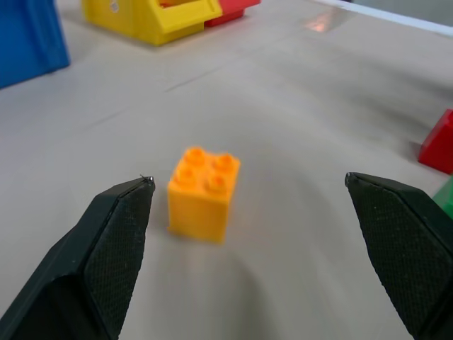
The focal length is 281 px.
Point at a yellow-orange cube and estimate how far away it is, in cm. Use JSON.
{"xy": [203, 192], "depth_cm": 13.2}
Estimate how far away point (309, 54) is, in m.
0.369
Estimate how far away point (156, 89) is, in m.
0.259
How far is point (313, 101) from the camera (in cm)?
27.5
